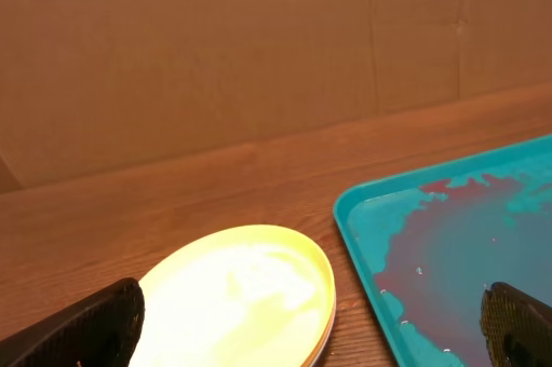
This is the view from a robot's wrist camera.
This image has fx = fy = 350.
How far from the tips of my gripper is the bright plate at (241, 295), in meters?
0.238 meters

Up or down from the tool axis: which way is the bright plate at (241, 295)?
Down

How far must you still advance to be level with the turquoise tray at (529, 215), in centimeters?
21.5 centimeters

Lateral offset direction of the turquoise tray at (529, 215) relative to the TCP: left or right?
Right

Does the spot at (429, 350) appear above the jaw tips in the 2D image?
No

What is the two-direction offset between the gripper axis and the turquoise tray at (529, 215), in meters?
Right by 0.209 meters, down by 0.112 meters

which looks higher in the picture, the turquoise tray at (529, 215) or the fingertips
The turquoise tray at (529, 215)

